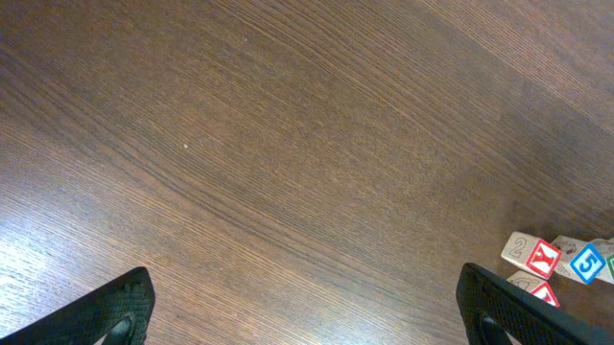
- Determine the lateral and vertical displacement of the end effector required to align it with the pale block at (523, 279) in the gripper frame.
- right 215mm; down 157mm
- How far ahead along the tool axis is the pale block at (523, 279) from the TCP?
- about 158mm
